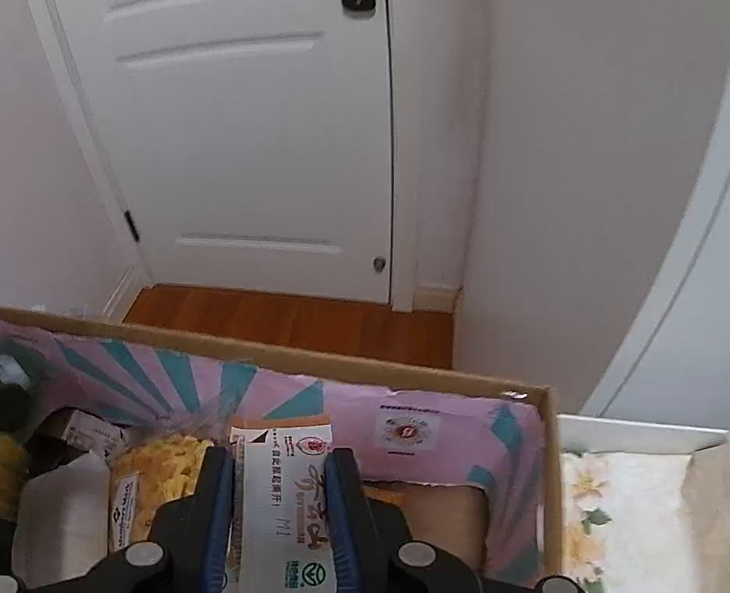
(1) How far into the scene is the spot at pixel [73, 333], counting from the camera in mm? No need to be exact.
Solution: 215 millimetres.
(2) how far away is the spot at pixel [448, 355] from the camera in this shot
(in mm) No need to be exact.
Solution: 1275 millimetres.
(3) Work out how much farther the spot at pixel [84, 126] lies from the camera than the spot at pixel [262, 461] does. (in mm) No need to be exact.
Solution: 913 millimetres.
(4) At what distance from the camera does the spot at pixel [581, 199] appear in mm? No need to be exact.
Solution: 342 millimetres.
